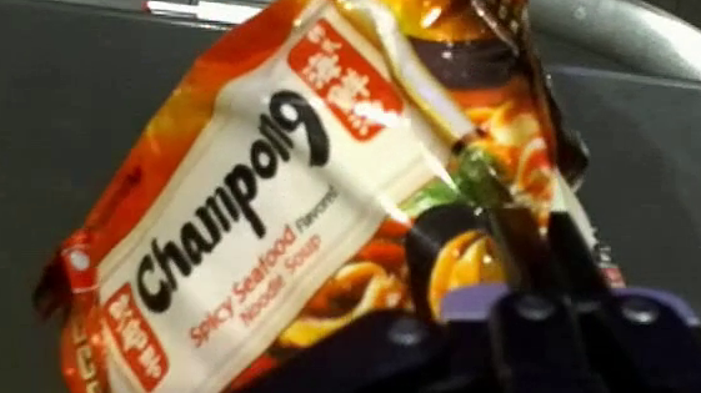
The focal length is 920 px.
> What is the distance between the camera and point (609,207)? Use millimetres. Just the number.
249
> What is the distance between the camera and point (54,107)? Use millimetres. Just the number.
292
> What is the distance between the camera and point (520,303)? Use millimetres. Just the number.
129
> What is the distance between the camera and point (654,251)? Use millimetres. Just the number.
246
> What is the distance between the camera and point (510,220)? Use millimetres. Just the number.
161
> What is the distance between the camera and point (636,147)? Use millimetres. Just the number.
247
